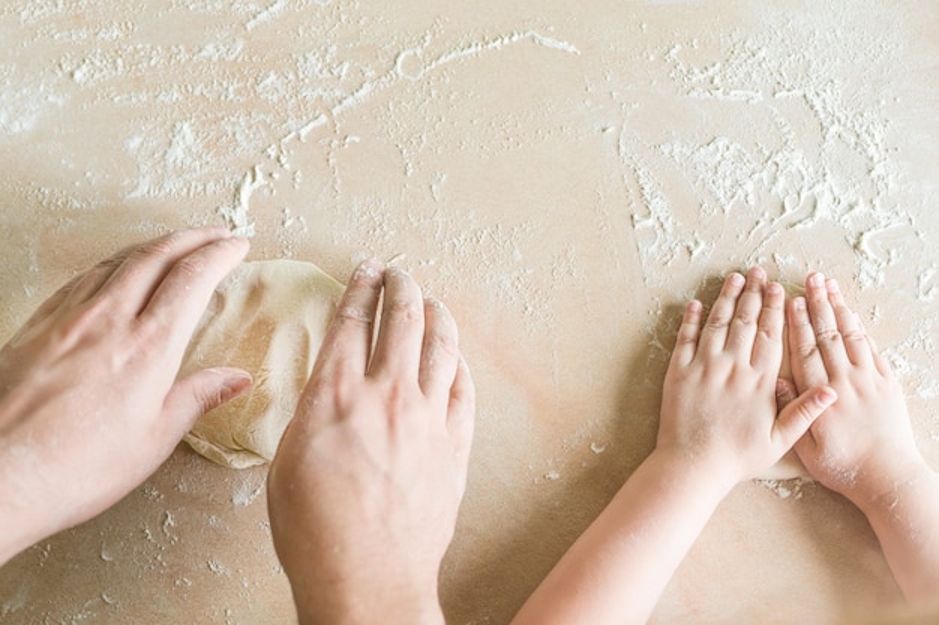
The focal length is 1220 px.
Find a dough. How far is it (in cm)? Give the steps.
Pixel: (264, 348)
Opposite edges: (224, 465), (291, 261)
Span in pixels = √((291 − 224)² + (465 − 261)²) = 215 px
Physical span ≈ 12.0 cm
Distance from the camera = focal length × physical span / span in pixels = 1220 × 12.0 / 215 = 68.1 cm
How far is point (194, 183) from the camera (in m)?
0.738
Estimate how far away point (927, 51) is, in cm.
81.4
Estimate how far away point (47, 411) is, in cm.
60.3
